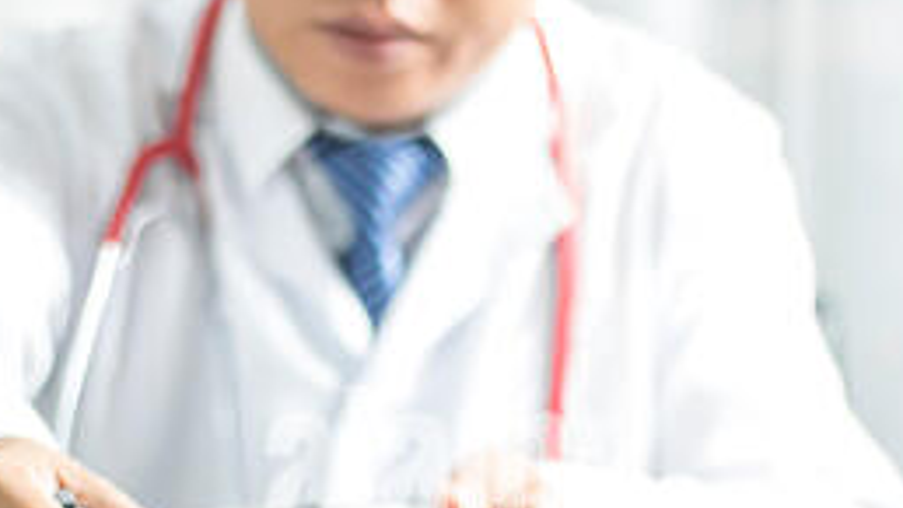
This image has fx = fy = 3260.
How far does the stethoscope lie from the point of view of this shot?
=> Depth: 1.83 metres.
